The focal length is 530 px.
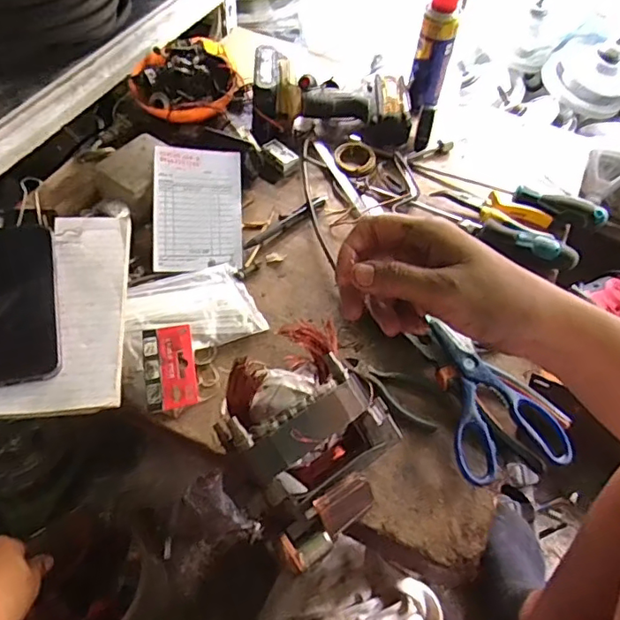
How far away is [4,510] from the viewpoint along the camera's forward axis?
2.312 ft

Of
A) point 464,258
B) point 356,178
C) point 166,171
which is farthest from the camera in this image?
point 356,178

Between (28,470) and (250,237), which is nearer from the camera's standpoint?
(250,237)

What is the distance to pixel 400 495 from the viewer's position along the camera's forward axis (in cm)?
48.5

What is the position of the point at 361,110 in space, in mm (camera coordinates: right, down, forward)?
(70, -269, 720)

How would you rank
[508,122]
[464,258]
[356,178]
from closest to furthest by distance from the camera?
[464,258]
[356,178]
[508,122]

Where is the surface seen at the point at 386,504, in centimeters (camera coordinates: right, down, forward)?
(6.8, 17.4, 47.7)

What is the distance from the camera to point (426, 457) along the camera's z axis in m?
0.506

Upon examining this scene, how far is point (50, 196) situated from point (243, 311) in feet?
0.855

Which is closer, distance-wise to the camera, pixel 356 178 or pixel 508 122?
pixel 356 178

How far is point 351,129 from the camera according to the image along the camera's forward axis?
30.32 inches

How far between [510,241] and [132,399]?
45.7cm

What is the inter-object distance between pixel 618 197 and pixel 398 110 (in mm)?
467

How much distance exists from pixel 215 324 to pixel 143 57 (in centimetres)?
43.8

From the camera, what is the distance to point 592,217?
25.69 inches

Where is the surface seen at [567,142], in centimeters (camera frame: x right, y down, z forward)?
(38.0, -24.7, 78.8)

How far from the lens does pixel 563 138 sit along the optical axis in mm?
802

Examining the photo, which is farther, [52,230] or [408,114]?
[408,114]

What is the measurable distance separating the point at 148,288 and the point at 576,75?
77.9 centimetres

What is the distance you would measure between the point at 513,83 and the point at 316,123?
0.386m

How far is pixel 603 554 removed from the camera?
0.447 metres

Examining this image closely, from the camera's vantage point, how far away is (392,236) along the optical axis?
0.313 m

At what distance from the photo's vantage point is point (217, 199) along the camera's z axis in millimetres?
626
